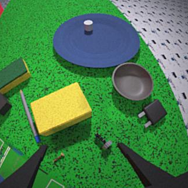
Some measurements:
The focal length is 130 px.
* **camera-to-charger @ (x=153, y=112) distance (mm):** 224
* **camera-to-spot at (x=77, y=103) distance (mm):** 207
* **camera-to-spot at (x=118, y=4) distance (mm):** 1959
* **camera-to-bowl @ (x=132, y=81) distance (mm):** 264
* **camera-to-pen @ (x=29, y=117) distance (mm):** 225
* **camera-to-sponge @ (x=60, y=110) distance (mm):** 202
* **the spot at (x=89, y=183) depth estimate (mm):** 182
